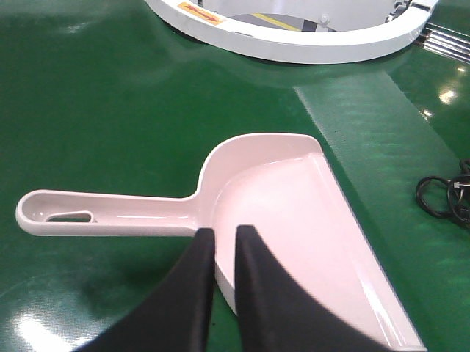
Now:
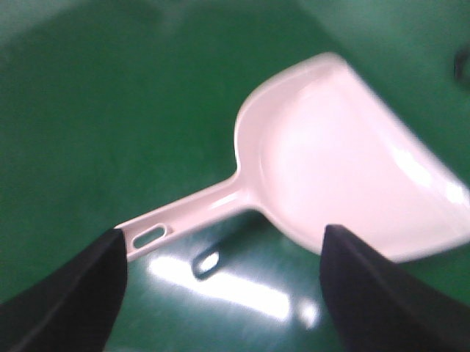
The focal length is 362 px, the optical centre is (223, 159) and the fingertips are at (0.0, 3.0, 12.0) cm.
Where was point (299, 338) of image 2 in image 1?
out of view
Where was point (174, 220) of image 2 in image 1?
[108, 212]
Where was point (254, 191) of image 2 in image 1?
[200, 222]
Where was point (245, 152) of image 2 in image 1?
[210, 179]
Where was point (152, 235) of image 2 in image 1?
[73, 219]
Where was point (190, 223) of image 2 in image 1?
[123, 222]
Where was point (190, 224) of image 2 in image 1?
[123, 223]
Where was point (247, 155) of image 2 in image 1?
[210, 182]
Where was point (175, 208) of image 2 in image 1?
[116, 200]
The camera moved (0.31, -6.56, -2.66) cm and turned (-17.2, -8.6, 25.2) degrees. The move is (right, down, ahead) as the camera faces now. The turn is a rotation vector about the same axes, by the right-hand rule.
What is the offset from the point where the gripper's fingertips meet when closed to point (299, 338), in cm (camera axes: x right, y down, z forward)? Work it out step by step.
Match in image 1: out of view, so can't triangulate
Depth by eye: about 30.7 cm
Right of the camera = (x - centre x) * depth / focal length = (299 - 223) * 30.7 / 362 = 6.4 cm
Down from the camera = (y - centre y) * depth / focal length = (338 - 159) * 30.7 / 362 = 15.2 cm
From the fingertips = (right, down, depth) - fingertips = (6.4, 15.2, 30.7) - (0.0, 3.0, 12.0) = (6.4, 12.2, 18.7) cm
Between the fingers? no
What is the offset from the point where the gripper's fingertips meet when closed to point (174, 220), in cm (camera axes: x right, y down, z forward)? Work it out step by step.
Match in image 1: (108, 212)
Lens distortion: small
With the camera's turn undone = (108, 212) rotated by (17.2, 8.6, -25.2) degrees = (174, 136)
Disparity in y = 136 - 220 = -84 px
Pixels from centre = 136 - 159 = -23 px
Depth = (focal length * move down - pixels from centre * move ahead) / disparity = (362 * (-6.56) - (-23) * (-2.66)) / (-84) = (-2374.72 - 61.18) / (-84) = -2435.9 / (-84) = 29.0 cm
Right of the camera = (x - centre x) * depth / focal length = (174 - 223) * 29.0 / 362 = -3.9 cm
Down from the camera = (y - centre y) * depth / focal length = (220 - 159) * 29.0 / 362 = 4.9 cm
From the fingertips = (right, down, depth) - fingertips = (-3.9, 4.9, 29.0) - (0.0, 3.0, 12.0) = (-3.9, 1.9, 17.0) cm
Between the fingers? no
